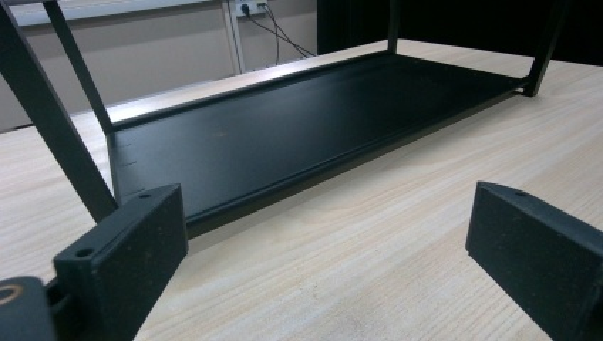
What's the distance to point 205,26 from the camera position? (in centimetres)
133.0 cm.
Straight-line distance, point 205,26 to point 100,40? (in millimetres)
410 mm.
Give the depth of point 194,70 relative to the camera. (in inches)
54.2 in.
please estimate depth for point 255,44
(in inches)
58.4 in.
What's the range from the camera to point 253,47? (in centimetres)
148.4 cm.
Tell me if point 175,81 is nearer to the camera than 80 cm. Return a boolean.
False
